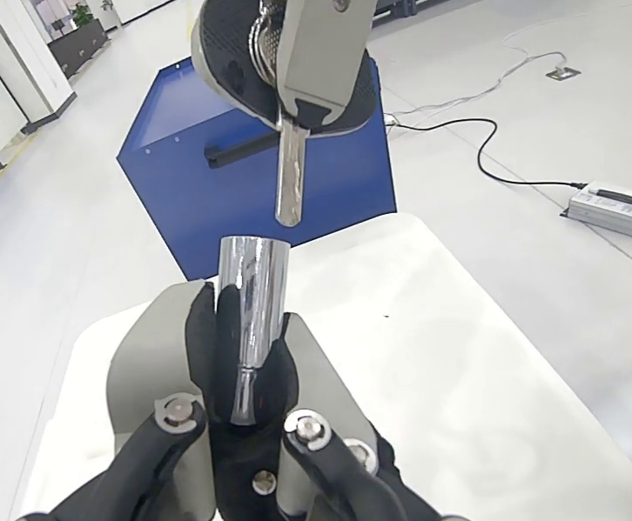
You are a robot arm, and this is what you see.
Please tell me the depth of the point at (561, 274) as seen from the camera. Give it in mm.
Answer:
Its depth is about 1351 mm.
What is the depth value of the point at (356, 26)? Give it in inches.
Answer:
Depth: 4.7 in.
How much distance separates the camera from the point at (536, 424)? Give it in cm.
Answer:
Somewhere near 38.1 cm.
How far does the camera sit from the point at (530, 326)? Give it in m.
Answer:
Estimated at 1.229 m.
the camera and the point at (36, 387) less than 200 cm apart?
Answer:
yes
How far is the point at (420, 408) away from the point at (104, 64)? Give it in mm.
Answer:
Looks like 7363 mm.
